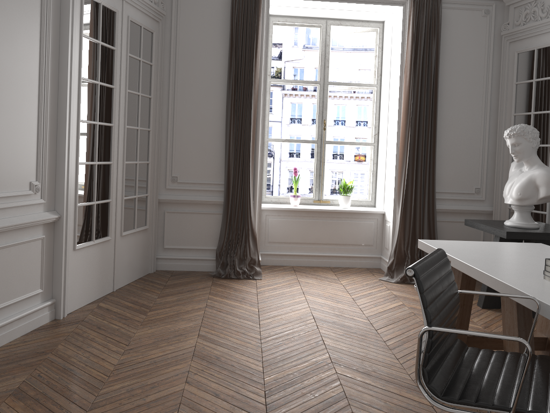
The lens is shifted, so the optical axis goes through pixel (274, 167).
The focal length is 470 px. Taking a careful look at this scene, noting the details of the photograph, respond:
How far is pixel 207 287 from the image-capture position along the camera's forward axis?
4578 millimetres

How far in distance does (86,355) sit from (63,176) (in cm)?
131

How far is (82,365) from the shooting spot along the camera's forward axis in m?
2.83

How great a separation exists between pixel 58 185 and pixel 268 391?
2139 mm

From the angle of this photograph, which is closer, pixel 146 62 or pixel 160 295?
pixel 160 295

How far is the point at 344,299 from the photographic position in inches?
172

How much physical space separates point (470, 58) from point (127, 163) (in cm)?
387

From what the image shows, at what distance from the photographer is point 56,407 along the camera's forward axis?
237 cm

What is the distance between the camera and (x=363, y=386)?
8.89ft

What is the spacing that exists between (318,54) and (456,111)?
3932 millimetres

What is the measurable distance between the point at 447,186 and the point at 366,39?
425cm

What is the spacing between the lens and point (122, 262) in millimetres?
4453

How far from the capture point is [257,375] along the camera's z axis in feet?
9.19

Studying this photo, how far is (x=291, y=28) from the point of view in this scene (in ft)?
28.6

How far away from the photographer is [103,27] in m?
3.98

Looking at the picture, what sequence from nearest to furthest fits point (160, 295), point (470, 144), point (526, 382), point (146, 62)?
point (526, 382) → point (160, 295) → point (146, 62) → point (470, 144)

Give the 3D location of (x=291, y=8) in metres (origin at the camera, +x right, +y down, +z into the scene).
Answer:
(0.19, -1.87, 5.56)

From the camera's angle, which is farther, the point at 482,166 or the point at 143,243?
the point at 482,166

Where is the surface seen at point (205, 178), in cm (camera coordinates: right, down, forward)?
(-76, 11, 519)

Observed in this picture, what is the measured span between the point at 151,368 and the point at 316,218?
312 centimetres

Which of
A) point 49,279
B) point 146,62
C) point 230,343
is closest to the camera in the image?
point 230,343

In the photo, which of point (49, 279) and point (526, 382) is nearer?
point (526, 382)

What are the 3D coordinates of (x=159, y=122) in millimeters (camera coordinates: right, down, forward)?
(-1220, -476, 5027)
